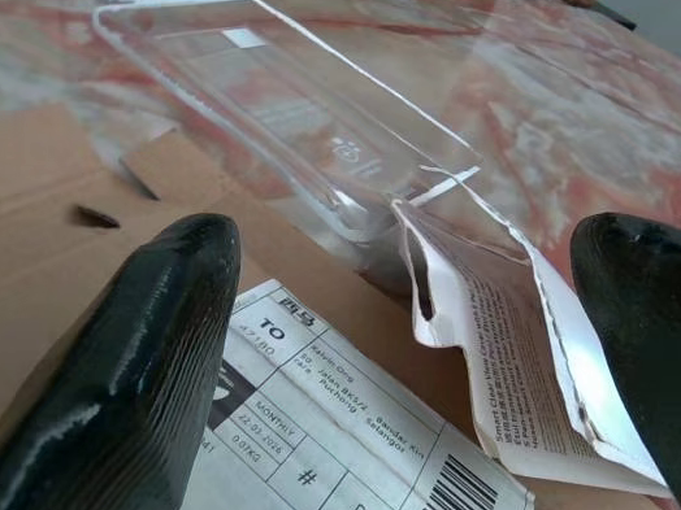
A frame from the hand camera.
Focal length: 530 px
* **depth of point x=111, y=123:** 0.198 metres.
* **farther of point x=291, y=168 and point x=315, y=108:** Point x=315, y=108.
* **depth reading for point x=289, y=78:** 0.265 metres.
